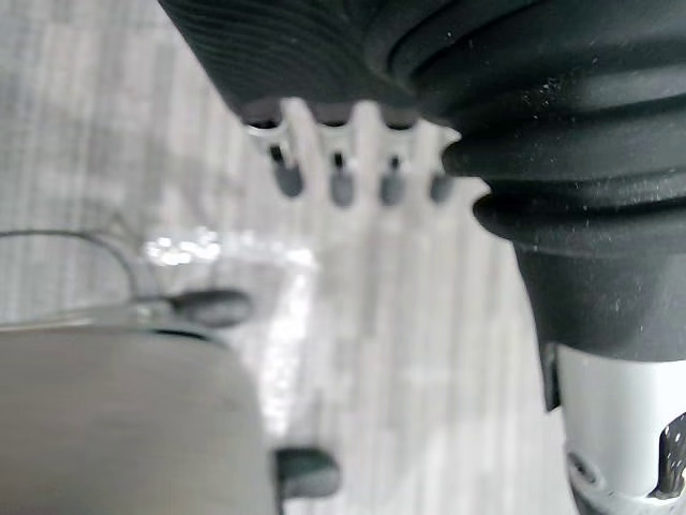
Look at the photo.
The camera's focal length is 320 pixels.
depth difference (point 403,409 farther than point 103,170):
123 mm
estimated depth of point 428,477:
627 mm
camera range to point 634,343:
60 mm
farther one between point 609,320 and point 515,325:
point 515,325
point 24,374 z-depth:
142 mm
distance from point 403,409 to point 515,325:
294 mm
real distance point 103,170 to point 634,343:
628 mm
